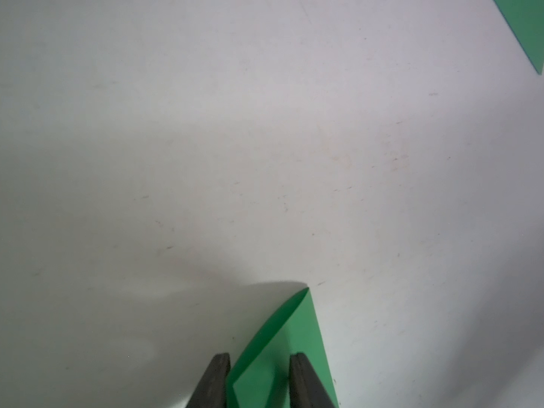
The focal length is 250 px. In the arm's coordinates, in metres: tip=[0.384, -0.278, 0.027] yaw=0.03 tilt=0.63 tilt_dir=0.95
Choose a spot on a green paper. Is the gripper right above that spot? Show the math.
Green paper: at (257, 382)
Spot straight below the gripper: (262, 364)
Gap right in the image ≈ -0.003 m
Gap up in the image ≈ -0.005 m
Image right, in the arm's axes = (cos(yaw), sin(yaw)) = (cos(0.03), sin(0.03)) = (1.000, 0.030)
Image up, in the arm's axes = (-sin(yaw), cos(yaw)) = (-0.030, 1.000)
Move = gap right × image right + gap up × image up = -0.003 × (1.000, 0.030) + (-0.005) × (-0.030, 1.000) = (-0.003, -0.005) m
New position = tip + move = (0.384, -0.278) + (-0.003, -0.005) = (0.381, -0.283) m
Length of the move = √((-0.003)² + (-0.005)²) = 0.006 m
Lined up (within 0.02 m)? 0.006 < 0.02, so yes
